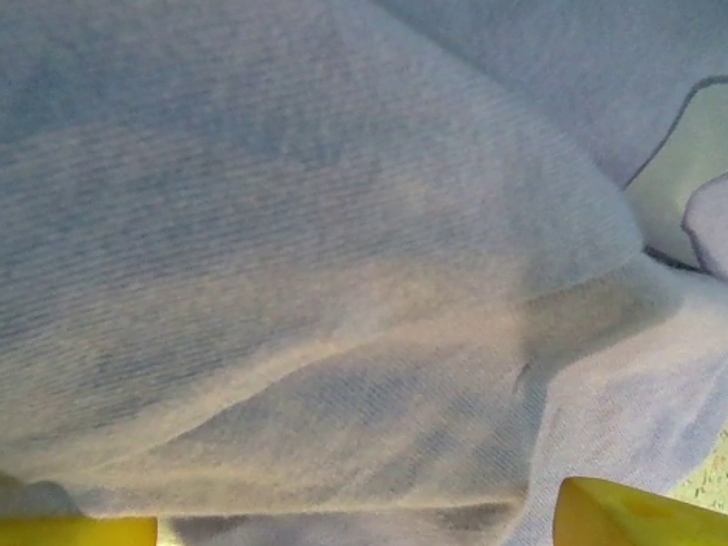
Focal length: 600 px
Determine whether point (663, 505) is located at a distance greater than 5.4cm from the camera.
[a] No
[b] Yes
[b] Yes
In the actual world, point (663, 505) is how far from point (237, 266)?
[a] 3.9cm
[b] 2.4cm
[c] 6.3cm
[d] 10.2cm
[c] 6.3cm
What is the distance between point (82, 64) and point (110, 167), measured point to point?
1.1cm.
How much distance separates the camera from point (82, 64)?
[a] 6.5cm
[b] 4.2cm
[a] 6.5cm
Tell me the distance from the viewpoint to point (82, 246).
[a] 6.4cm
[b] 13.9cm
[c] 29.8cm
[a] 6.4cm
